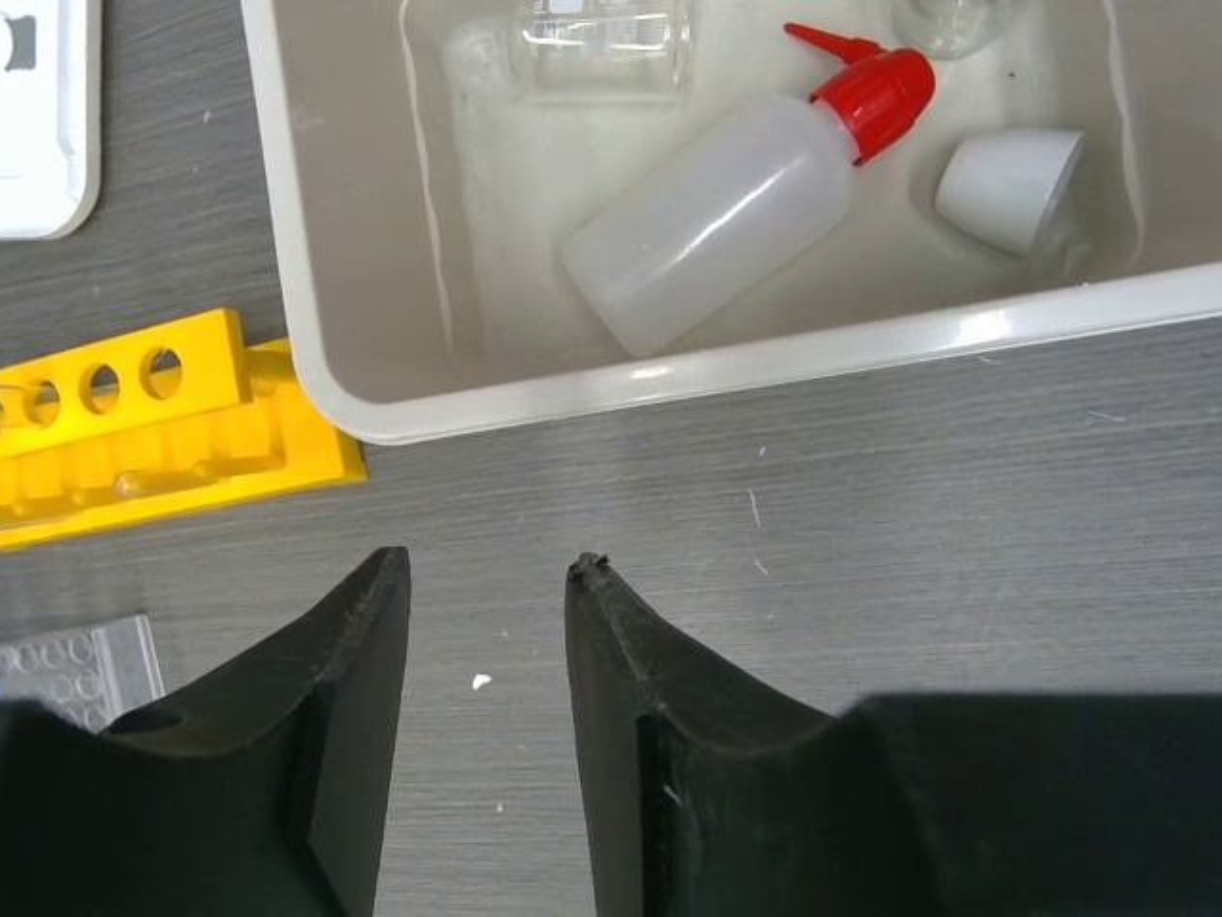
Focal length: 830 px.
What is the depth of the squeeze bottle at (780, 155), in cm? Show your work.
True span ≈ 14.4 cm
Edges: (608, 323), (888, 50)
Span in pixels = √((888 - 608)² + (323 - 50)²) = 391 px
Depth = focal length · true span / span in pixels = 830 · 14.4 / 391 = 30.6 cm
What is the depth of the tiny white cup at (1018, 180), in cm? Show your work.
True span ≈ 3.9 cm
Edges: (955, 153), (1060, 199)
Span in pixels = √((1060 - 955)² + (199 - 153)²) = 115 px
Depth = focal length · true span / span in pixels = 830 · 3.9 / 115 = 28.1 cm
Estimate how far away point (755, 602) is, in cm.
36.4
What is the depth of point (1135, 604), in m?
0.324
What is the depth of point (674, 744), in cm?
6.5
